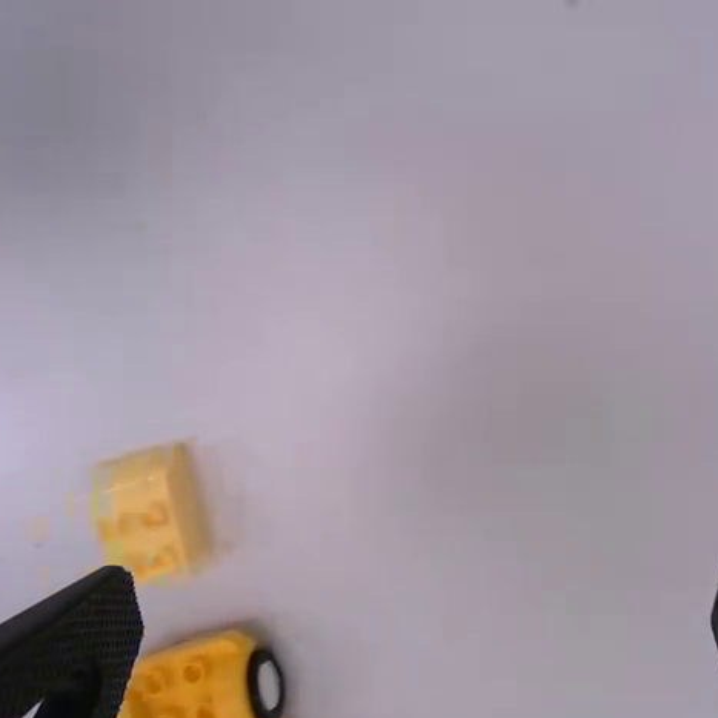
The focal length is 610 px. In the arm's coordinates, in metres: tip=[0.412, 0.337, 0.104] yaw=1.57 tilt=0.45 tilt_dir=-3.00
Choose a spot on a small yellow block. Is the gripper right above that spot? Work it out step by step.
Small yellow block: at (146, 508)
Spot straight below the gripper: (449, 464)
Gap right in the picture ≈ -0.110 m
Gap up in the picture ≈ -0.014 m
Picture right, in the arm's axes = (cos(yaw), sin(yaw)) = (cos(1.57), sin(1.57)) = (0.001, 1.000)
Picture up, in the arm's axes = (-sin(yaw), cos(yaw)) = (-1.000, 0.001)
Move = gap right × picture right + gap up × picture up = -0.110 × (0.001, 1.000) + (-0.014) × (-1.000, 0.001) = (0.014, -0.110) m
Target = tip + move = (0.412, 0.337) + (0.014, -0.110) = (0.426, 0.227) m
Distance to move = √(0.014² + (-0.110)²) = 0.111 m
Lined up (within 0.02 m)? 0.111 ≥ 0.02, so no
